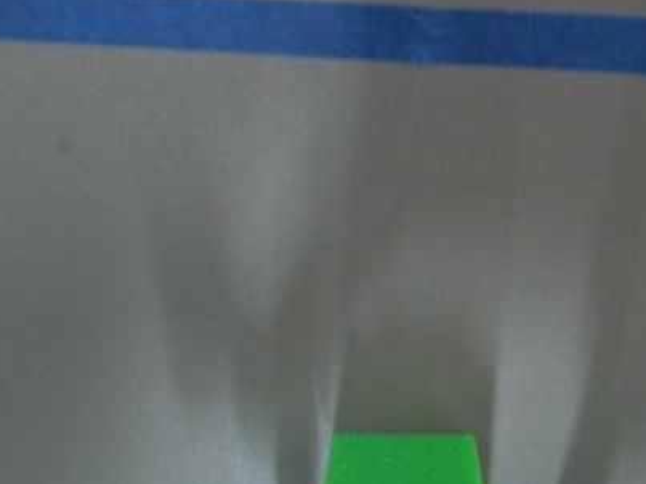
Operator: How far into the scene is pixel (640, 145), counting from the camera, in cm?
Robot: 14.0
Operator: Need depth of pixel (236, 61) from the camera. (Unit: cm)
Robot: 14.2
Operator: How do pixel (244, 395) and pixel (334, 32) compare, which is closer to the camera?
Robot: pixel (334, 32)
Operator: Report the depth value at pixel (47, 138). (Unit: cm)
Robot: 15.0
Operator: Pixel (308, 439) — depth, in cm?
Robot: 16.6
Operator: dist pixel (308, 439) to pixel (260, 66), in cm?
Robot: 8.2
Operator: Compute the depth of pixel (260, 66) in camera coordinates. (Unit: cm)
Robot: 14.2
